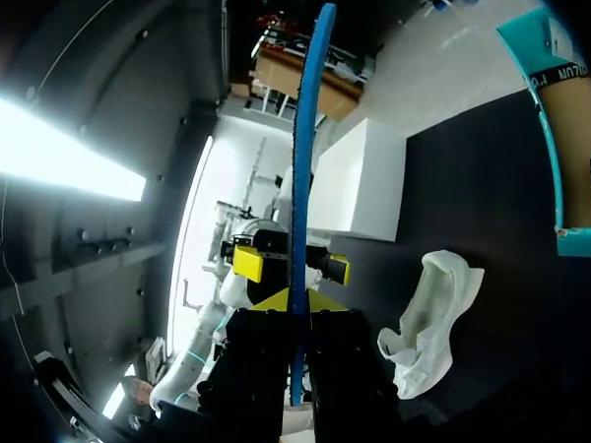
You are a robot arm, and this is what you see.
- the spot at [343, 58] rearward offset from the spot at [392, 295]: 2079 mm
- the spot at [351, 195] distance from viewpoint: 484 mm
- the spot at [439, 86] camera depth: 1177 mm
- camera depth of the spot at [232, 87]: 4015 mm
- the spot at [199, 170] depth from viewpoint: 4488 mm
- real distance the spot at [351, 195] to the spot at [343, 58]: 3309 mm
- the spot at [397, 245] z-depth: 475 mm
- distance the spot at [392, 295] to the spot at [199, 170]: 4961 mm
